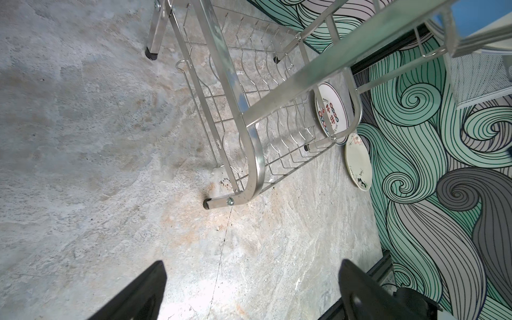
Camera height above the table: 0.266 m.
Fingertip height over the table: 0.184 m.
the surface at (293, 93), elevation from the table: 0.203 m.
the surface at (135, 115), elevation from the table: 0.000 m.
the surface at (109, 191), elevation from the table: 0.000 m.
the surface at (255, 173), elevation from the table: 0.141 m.
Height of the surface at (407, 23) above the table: 0.261 m.
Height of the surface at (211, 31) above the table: 0.150 m.
